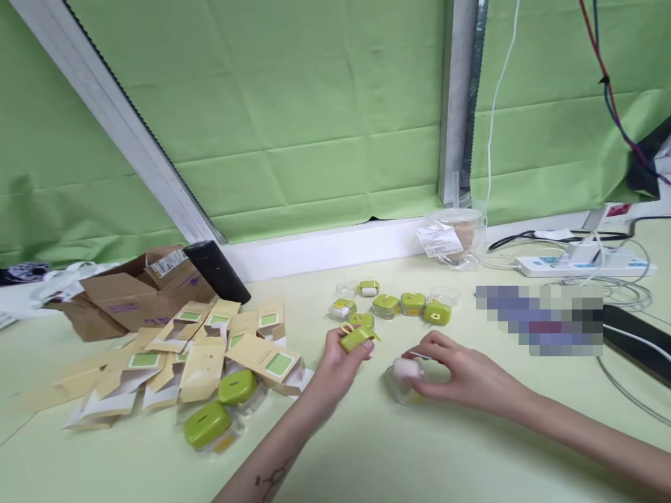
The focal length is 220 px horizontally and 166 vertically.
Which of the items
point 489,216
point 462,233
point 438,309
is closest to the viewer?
point 438,309

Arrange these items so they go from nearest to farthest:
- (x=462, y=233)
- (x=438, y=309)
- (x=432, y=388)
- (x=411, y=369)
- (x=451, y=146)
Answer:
1. (x=432, y=388)
2. (x=411, y=369)
3. (x=438, y=309)
4. (x=462, y=233)
5. (x=451, y=146)

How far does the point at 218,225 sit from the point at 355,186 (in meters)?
0.442

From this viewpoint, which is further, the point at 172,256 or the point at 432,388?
the point at 172,256

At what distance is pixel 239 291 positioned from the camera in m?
0.568

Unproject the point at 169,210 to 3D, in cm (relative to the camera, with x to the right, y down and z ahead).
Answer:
(-44.6, -14.8, 61.0)

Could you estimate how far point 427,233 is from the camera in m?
0.511

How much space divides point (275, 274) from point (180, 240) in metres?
0.337

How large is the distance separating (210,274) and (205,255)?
0.213ft

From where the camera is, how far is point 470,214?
505 millimetres

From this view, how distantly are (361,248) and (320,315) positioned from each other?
0.261m

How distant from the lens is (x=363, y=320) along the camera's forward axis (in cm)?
39.7

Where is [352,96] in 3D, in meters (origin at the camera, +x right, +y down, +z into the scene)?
(0.039, -0.469, 0.502)

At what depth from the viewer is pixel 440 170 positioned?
626 millimetres

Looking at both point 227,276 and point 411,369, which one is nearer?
point 411,369

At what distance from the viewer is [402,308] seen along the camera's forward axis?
0.441 m

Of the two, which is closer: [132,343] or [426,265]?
[132,343]

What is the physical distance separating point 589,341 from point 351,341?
1.109 ft

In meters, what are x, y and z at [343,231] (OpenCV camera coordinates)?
(0.021, -0.072, 0.594)

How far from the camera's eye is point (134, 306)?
50.1cm

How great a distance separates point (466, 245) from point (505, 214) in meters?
0.237

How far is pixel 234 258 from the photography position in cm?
65.0

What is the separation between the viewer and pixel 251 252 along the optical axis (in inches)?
24.67
